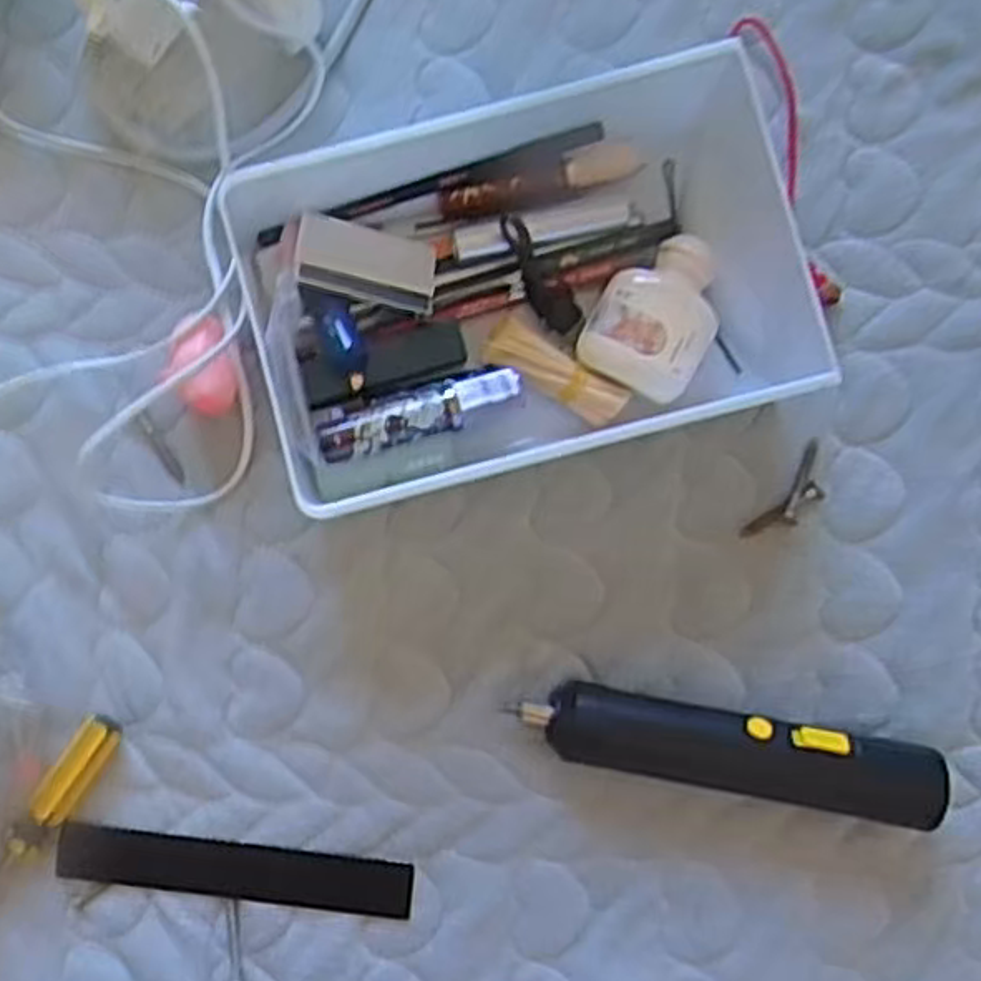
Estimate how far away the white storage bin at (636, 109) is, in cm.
44.2
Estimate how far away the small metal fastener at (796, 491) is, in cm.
46.6
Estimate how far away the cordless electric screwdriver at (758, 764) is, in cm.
44.9
